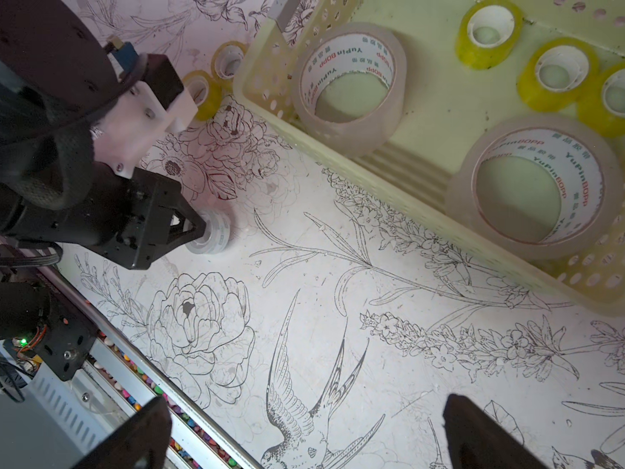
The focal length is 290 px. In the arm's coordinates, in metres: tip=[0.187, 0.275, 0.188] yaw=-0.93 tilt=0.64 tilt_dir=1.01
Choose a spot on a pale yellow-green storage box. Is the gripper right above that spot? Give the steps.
Pale yellow-green storage box: pixel (597, 274)
Spot straight below the gripper: (360, 336)
Error right in the picture ≈ 0.154 m
Error up in the picture ≈ 0.049 m
Picture right, in the arm's axes = (cos(yaw), sin(yaw)) = (cos(-0.93), sin(-0.93)) = (0.598, -0.802)
Picture up, in the arm's axes = (-sin(yaw), cos(yaw)) = (0.802, 0.598)
Move = error right × picture right + error up × picture up = 0.154 × (0.598, -0.802) + 0.049 × (0.802, 0.598) = (0.131, -0.094) m
New position = tip + move = (0.187, 0.275) + (0.131, -0.094) = (0.318, 0.181) m
Distance to move = √(0.131² + (-0.094)²) = 0.161 m
Lined up (within 0.02 m)? 0.161 ≥ 0.02, so no
